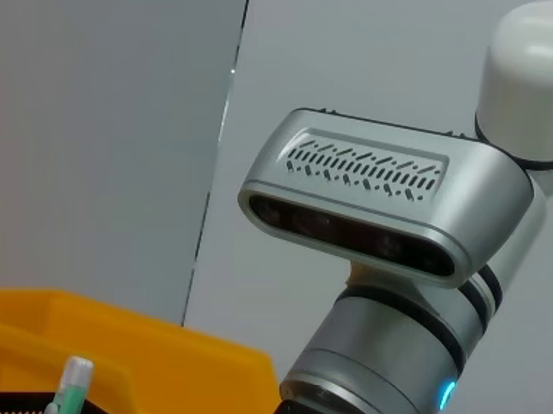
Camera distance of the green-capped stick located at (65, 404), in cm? 37.8 centimeters
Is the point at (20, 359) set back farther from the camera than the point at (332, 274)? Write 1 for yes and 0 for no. 0
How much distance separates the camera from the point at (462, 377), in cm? 90.8 centimeters
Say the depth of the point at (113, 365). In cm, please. 42.3 centimeters
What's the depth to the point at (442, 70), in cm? 92.1 centimeters
